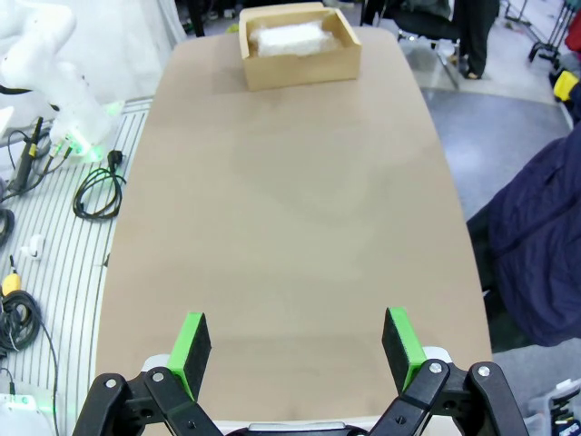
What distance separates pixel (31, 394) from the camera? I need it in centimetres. 48.5 cm or so.
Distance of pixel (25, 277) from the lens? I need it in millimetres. The camera is 631 mm from pixel (25, 277).
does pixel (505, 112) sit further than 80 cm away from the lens yes
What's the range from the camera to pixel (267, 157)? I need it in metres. 0.576 m from the camera.
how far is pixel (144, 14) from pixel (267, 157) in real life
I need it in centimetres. I get 152.6 cm.
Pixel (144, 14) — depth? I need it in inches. Roughly 56.0 in.
